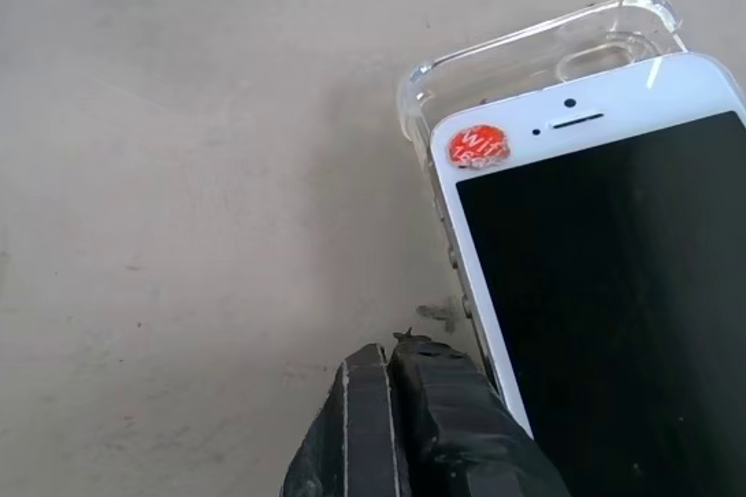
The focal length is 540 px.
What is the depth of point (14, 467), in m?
0.109
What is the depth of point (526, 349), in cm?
9.1
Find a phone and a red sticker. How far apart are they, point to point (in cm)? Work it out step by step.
Phone: pixel (652, 419), depth ≈ 8.4 cm
Red sticker: pixel (478, 145), depth ≈ 10.4 cm
Offset across the image ≈ 5.4 cm
Depth offset = 10.4 − 8.4 = 2.0 cm
Straight-line distance = √(offset across the image² + depth offset²) = √(5.4² + 2.0²) = 5.8 cm
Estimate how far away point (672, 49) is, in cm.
11.2
